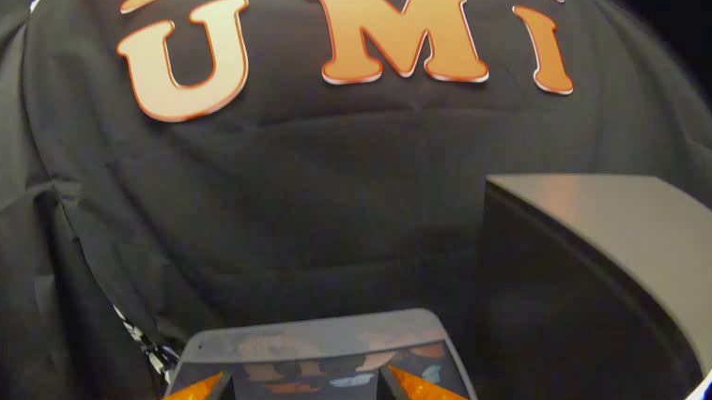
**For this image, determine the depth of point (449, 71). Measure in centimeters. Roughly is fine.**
The camera is 60 centimeters from point (449, 71).

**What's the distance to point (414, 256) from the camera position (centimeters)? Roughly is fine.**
I'd estimate 74 centimeters.

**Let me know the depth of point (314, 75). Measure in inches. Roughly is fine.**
Approximately 23 inches.

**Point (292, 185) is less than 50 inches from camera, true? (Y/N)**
Y

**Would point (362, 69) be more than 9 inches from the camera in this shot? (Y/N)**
Y

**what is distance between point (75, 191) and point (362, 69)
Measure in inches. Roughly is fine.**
~30 inches

